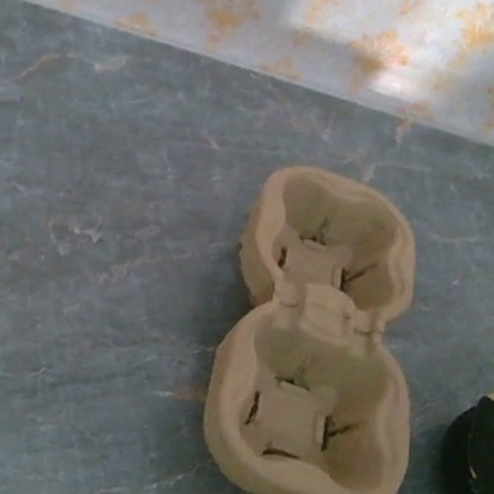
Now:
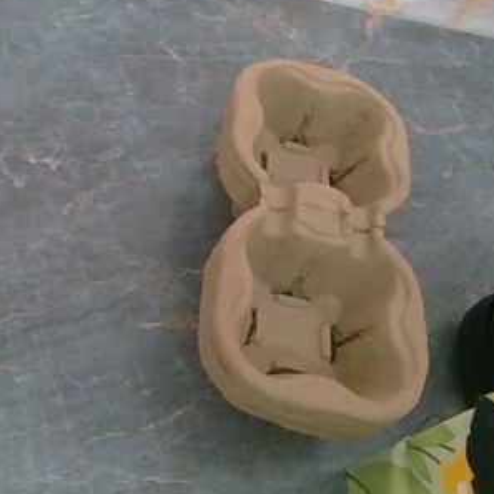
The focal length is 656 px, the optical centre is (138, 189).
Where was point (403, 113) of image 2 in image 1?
[419, 221]
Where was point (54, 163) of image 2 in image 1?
[95, 235]
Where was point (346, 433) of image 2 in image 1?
out of view
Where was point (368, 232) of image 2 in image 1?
[368, 335]
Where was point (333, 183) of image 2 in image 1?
[344, 284]
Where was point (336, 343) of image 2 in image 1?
[329, 433]
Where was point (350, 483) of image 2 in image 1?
out of view
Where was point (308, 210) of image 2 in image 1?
[315, 309]
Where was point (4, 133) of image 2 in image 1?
[54, 203]
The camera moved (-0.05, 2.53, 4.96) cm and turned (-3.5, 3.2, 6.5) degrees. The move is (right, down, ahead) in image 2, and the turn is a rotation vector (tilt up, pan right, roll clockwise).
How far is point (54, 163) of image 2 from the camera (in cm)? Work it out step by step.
Same point in image 1: (95, 235)
Lens distortion: small
Without the rotation = (95, 235) rotated by (3.5, -3.2, -6.5) degrees = (61, 202)
Disparity in y = 202 - 163 = 39 px
Pixels from centre = 202 - 189 = 13 px
Depth = (focal length · move down - pixels from centre · move ahead) / disparity = (656 · 2.53 - 13 · 4.96) / 39 = (1659.68 - 64.48) / 39 = 1595.2 / 39 = 40.9 cm
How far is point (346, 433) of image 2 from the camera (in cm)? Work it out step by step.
Same point in image 1: out of view, so can't triangulate
Depth by eye ≈ 29.5 cm
